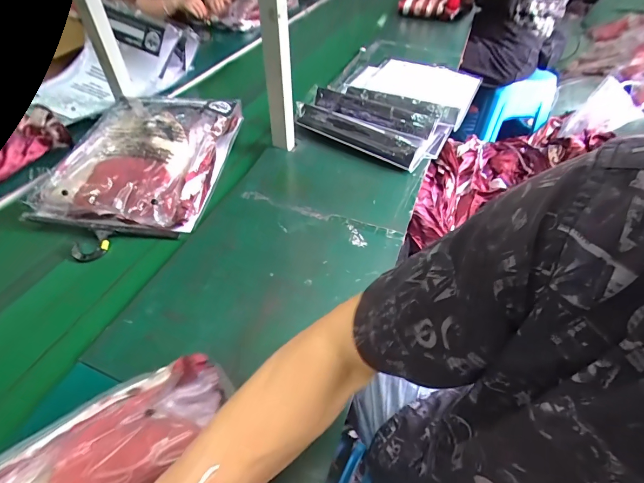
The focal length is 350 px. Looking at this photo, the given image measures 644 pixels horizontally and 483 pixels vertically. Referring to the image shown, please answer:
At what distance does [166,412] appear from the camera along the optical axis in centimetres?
32.8

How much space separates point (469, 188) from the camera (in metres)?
1.193

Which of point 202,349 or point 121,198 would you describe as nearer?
point 202,349

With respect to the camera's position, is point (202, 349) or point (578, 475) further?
point (202, 349)

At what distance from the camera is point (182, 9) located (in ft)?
4.710

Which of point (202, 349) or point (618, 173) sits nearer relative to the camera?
point (618, 173)

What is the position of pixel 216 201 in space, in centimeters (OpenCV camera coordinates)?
(-20.5, -7.8, 68.0)

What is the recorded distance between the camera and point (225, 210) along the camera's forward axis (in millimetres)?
660

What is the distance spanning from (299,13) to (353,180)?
1417mm

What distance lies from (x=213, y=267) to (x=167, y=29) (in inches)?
30.45

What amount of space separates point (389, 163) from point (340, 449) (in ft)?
2.656

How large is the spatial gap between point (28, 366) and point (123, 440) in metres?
0.301

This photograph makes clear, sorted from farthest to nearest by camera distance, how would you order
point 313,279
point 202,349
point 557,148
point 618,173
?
point 557,148
point 313,279
point 202,349
point 618,173

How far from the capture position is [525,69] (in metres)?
1.453

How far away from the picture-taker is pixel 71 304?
0.531 metres

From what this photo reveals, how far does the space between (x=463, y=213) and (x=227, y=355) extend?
899mm

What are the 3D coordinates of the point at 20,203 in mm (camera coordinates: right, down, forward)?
(-534, -67, 620)

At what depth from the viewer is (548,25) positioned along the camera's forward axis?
1290 millimetres

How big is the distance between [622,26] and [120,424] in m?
2.808

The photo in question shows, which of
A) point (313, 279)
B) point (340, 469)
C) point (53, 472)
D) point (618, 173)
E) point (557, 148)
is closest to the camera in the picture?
point (618, 173)

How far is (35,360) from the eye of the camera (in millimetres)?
494

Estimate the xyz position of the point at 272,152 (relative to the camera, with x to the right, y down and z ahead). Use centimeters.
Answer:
(-11.3, -20.3, 80.0)

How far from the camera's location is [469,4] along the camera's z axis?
61.29 inches
